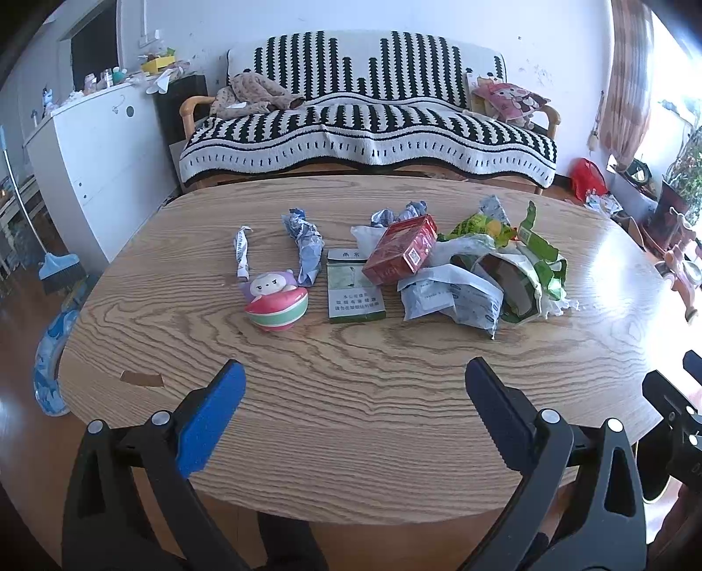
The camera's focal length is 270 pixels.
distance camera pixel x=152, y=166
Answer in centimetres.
115.3 centimetres
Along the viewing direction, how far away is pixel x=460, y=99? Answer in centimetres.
115.3 centimetres
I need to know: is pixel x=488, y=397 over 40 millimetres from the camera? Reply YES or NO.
YES
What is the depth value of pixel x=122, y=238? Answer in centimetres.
98.8 centimetres
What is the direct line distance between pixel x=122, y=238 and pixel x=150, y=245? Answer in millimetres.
1027 millimetres
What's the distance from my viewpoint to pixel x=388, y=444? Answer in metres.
0.185 metres
